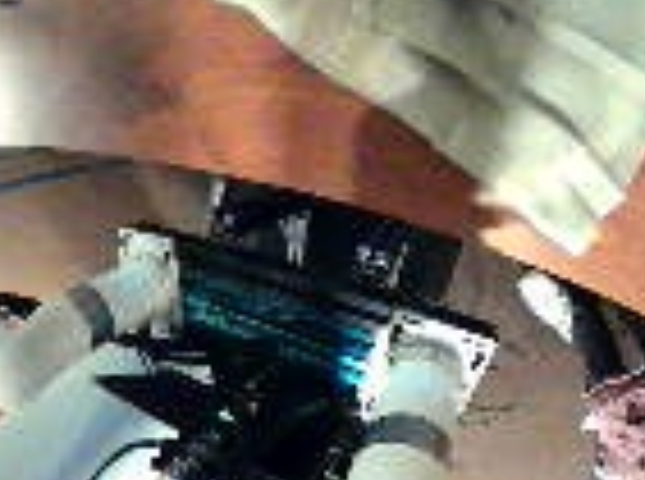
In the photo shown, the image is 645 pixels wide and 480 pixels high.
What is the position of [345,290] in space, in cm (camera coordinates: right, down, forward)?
(3.0, 6.3, 43.5)

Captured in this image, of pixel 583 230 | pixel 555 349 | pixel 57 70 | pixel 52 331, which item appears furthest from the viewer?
pixel 555 349

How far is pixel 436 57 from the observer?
0.885ft

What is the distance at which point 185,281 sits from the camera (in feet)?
1.707

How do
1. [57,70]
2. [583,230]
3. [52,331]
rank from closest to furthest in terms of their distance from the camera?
[583,230]
[52,331]
[57,70]

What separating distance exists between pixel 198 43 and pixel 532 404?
1.391 metres

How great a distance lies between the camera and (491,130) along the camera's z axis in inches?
10.88

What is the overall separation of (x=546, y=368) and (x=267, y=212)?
3.472 feet

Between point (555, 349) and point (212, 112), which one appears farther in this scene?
point (555, 349)

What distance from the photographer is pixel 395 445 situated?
0.856 ft

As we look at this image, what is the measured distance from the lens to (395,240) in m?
0.534

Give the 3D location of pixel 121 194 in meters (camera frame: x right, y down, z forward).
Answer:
(-0.936, -0.250, 1.497)

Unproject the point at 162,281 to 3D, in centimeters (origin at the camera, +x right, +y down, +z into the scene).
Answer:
(-25.1, 5.7, 50.8)

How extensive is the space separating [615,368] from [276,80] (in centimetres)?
76.8

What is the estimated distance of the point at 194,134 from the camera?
15.34 inches

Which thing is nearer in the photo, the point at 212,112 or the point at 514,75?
the point at 514,75

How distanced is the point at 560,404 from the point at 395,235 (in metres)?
1.046

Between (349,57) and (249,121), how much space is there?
124 millimetres

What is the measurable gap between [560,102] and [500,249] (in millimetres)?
140

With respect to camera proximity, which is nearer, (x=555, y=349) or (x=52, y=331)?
(x=52, y=331)

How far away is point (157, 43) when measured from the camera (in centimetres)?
37.4

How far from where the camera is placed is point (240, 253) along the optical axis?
19.32 inches

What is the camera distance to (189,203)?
136.9cm
